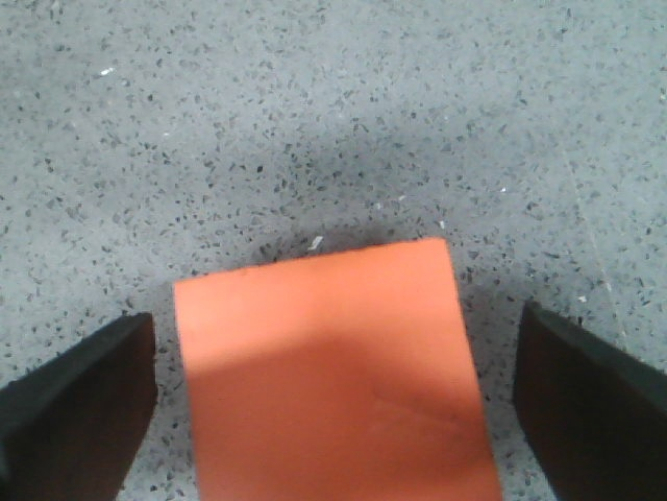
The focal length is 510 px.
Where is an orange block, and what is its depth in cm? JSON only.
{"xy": [335, 388], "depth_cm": 10.2}
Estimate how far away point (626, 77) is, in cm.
19.7
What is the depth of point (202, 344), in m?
0.103
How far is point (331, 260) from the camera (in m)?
0.110
